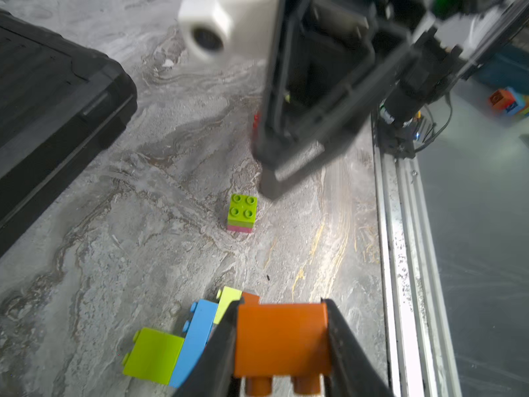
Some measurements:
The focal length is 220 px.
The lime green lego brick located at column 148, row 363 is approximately 0.038 m in width.
